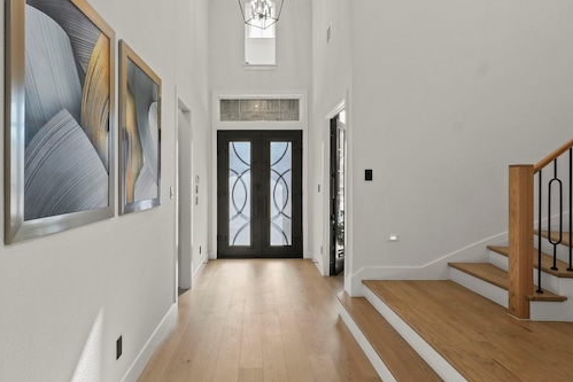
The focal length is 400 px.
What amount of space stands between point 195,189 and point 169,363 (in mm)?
2741

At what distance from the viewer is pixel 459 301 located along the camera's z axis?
3366 mm

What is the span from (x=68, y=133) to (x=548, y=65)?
14.2 feet

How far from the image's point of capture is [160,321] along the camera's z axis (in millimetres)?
3105

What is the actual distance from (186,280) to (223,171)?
221cm

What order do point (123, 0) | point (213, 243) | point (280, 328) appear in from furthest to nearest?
point (213, 243)
point (280, 328)
point (123, 0)

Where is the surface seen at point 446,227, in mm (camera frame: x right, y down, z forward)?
(1568, 361, 4076)

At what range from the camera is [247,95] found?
21.3 feet

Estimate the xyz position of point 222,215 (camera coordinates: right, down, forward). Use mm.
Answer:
(-1052, 391, 6489)

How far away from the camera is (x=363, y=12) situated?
3.99 meters

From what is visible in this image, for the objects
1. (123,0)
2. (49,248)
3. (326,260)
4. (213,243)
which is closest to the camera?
(49,248)

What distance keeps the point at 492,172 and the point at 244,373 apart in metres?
3.03

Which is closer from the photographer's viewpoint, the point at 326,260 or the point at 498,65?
the point at 498,65

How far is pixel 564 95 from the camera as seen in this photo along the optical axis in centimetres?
403

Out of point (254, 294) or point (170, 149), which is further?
point (254, 294)

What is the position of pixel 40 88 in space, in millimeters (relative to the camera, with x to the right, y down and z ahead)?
(-832, -346, 1305)

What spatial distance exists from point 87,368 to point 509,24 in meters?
4.52

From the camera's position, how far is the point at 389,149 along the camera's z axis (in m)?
4.04

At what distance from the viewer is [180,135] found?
4760 millimetres

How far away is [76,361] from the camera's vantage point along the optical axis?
1668mm

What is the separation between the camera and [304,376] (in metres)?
2.60

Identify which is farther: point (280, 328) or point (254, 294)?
point (254, 294)

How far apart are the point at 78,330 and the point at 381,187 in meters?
3.06
